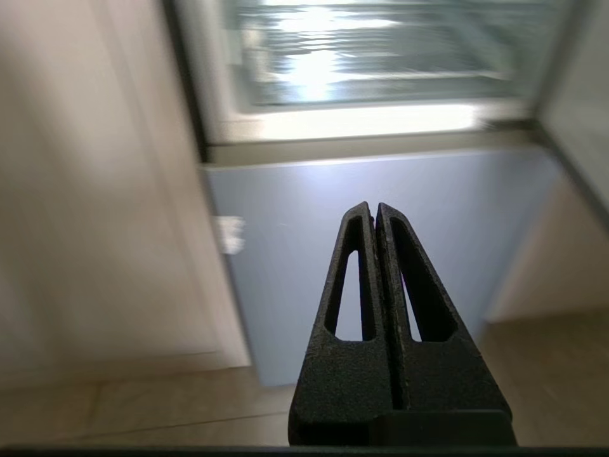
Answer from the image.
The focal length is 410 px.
Has the spot at (x=82, y=164) got more than 10 inches of space between it and the camera?
[A] No [B] Yes

[B] Yes

Does the spot at (x=150, y=385) or the spot at (x=110, y=158) sit farther from the camera?
[A] the spot at (x=150, y=385) [B] the spot at (x=110, y=158)

[A] the spot at (x=150, y=385)

Which is closest to the camera between the spot at (x=81, y=387) and the spot at (x=176, y=255)?
[A] the spot at (x=81, y=387) [B] the spot at (x=176, y=255)

[B] the spot at (x=176, y=255)

I need to know which is nearer the camera, the spot at (x=21, y=231) or the spot at (x=601, y=274).
[A] the spot at (x=21, y=231) [B] the spot at (x=601, y=274)

[A] the spot at (x=21, y=231)

How much is the distance from the spot at (x=150, y=385) to the spot at (x=21, y=231)?
[A] 184.0 inches [B] 24.1 inches [C] 47.4 inches [D] 93.4 inches

[B] 24.1 inches

